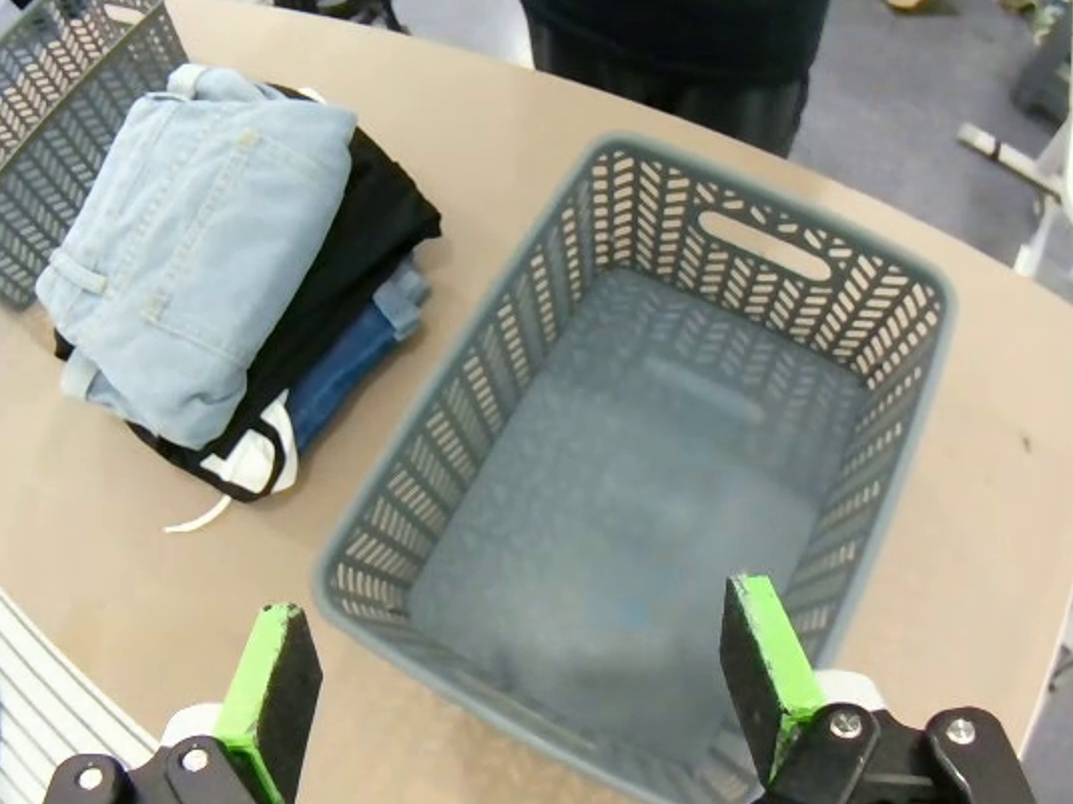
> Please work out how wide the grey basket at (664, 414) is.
8.7 inches
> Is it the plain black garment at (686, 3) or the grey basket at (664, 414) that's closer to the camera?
the grey basket
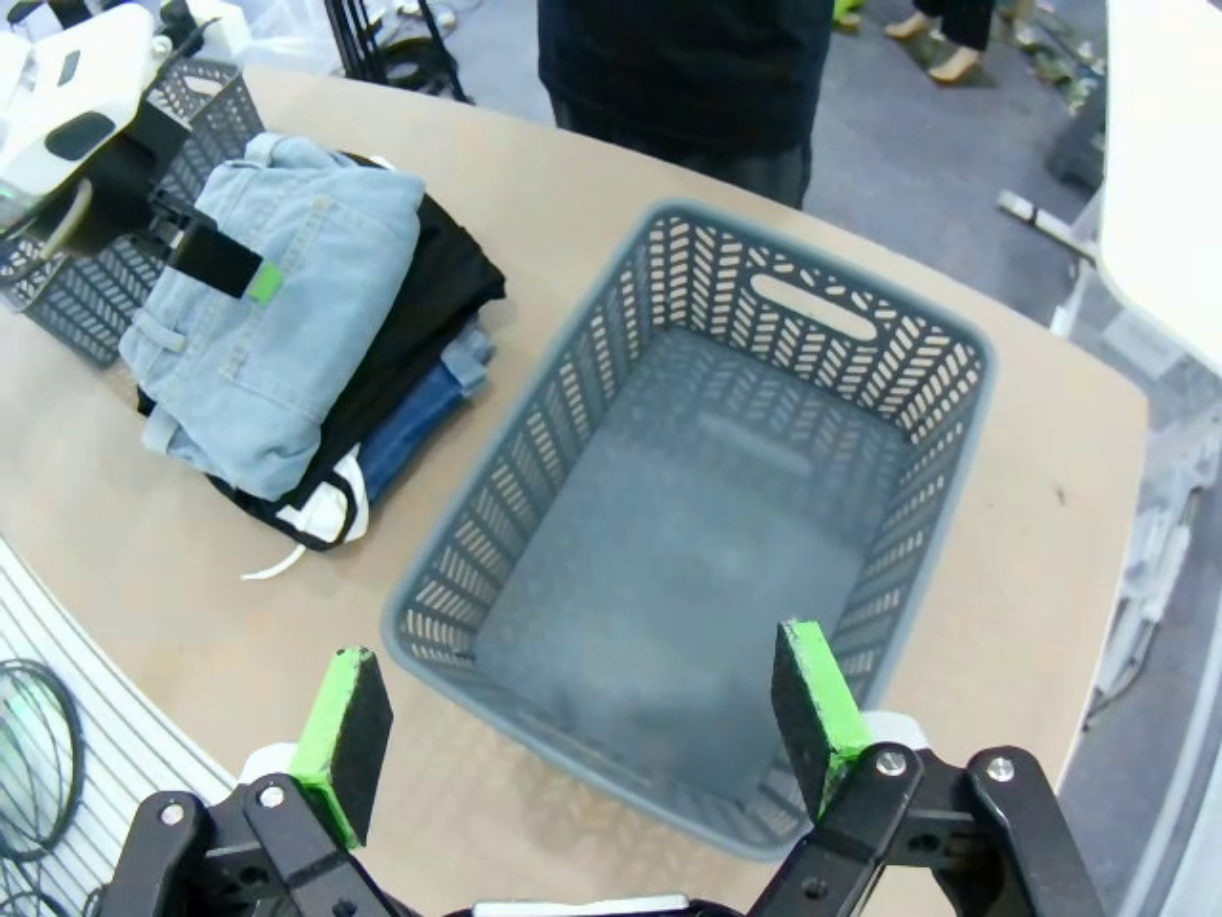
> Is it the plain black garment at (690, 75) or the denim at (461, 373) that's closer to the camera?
the denim
